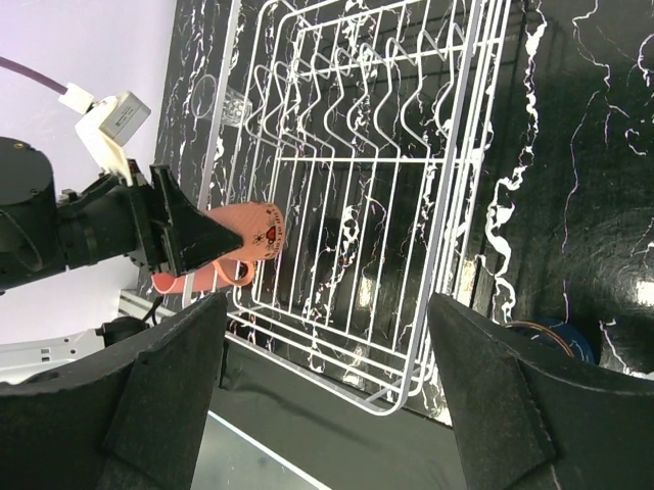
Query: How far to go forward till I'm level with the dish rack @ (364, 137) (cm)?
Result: 31.0
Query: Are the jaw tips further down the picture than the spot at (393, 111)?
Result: Yes
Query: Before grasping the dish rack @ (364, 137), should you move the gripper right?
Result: Yes
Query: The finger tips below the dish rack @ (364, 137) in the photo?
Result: Yes
